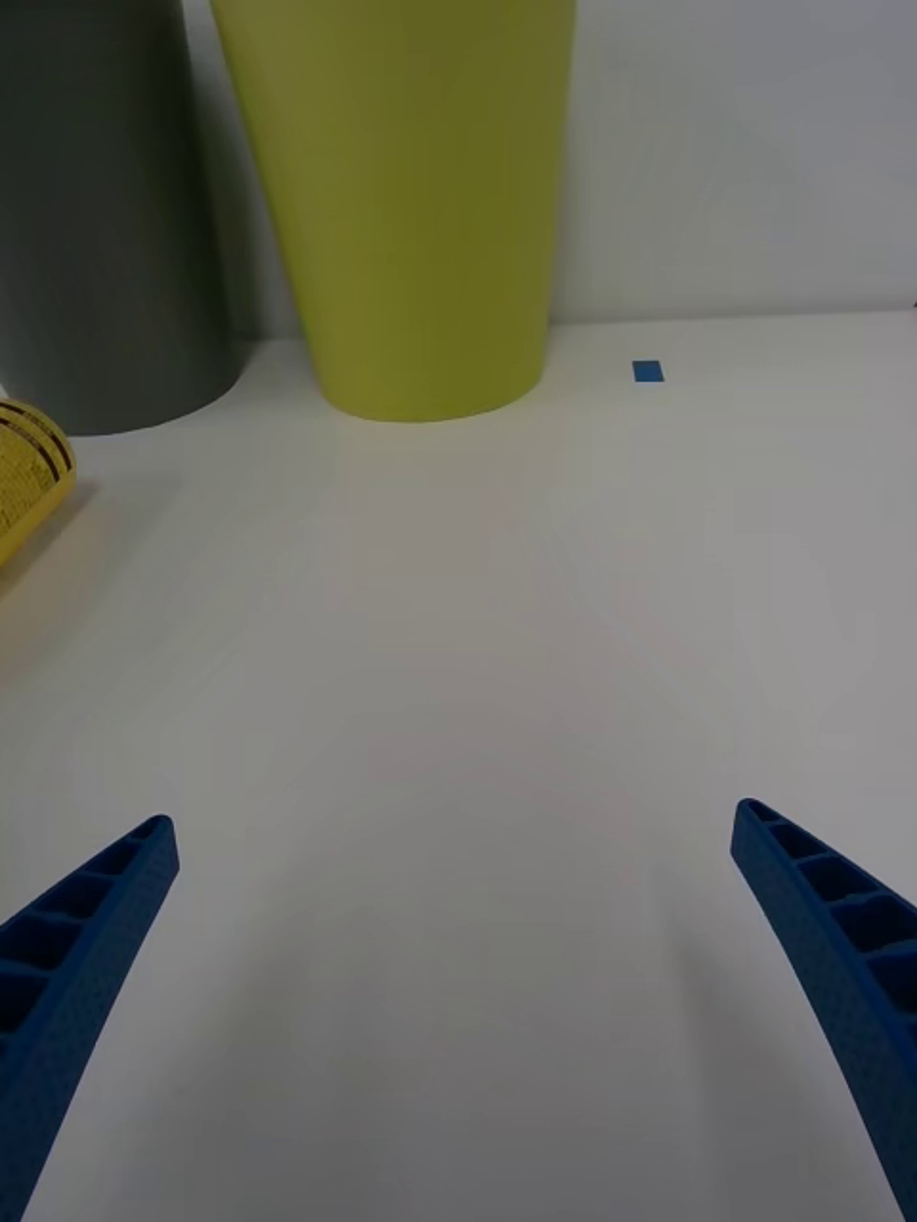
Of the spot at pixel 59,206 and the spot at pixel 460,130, the spot at pixel 460,130 is higher.
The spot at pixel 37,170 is 0.154 meters above the table.
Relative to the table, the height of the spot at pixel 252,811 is 0.000 meters.
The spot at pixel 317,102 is 0.175 meters above the table.
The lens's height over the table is 0.204 meters.
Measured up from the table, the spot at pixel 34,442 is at 0.047 meters.
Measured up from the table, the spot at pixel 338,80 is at 0.183 meters.
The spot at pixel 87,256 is 0.109 meters above the table.
